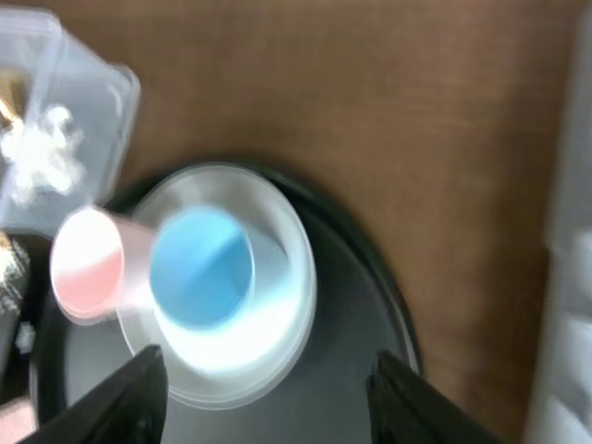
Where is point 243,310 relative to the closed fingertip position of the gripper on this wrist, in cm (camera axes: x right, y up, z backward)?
(-2.3, -1.8, -14.2)

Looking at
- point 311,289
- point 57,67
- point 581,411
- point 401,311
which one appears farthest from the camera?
point 57,67

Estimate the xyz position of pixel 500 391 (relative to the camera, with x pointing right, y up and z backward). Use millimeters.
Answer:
(127, -106, -259)

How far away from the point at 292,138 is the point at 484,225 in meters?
0.16

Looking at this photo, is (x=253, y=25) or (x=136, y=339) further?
(x=253, y=25)

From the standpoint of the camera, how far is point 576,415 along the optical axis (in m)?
0.19

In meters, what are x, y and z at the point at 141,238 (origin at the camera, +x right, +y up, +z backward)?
(-0.112, -0.012, -0.281)

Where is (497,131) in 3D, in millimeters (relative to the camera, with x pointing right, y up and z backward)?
(137, 62, -283)

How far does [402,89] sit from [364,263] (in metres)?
0.14

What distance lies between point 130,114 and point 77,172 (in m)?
0.08

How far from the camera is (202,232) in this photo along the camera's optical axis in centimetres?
26.4

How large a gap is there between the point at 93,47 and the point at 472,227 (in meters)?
0.44

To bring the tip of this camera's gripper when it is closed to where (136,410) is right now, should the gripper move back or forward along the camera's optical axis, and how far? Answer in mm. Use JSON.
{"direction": "back", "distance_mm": 21}

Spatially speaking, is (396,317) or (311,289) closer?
(396,317)

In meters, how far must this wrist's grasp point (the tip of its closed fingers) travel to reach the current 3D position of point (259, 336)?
0.23

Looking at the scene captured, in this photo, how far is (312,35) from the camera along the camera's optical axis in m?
0.34

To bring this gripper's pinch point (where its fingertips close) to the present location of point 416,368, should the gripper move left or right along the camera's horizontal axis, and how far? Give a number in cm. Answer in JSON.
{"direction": "right", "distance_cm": 8.4}

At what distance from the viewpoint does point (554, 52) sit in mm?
279

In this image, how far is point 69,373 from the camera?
0.38m

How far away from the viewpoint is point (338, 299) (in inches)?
11.79

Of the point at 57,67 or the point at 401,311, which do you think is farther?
the point at 57,67

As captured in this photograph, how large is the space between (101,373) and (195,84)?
0.29 m

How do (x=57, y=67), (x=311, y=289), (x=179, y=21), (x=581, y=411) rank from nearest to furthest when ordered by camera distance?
(x=581, y=411), (x=311, y=289), (x=57, y=67), (x=179, y=21)

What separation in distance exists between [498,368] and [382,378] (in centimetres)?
21.6

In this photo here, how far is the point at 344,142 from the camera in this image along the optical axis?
1.049ft

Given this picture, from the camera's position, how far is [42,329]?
0.38 meters

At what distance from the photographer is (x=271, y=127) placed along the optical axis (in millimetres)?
345
